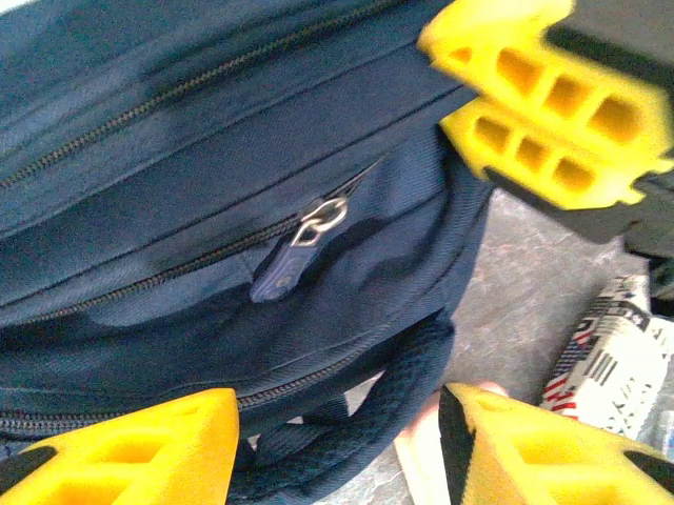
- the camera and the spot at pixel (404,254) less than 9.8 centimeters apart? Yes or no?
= no
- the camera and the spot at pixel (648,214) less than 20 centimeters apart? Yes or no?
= yes
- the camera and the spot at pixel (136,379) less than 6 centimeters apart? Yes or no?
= no
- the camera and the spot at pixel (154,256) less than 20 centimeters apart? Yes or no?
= yes
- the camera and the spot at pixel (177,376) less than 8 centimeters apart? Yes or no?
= no
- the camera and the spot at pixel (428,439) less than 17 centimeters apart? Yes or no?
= no
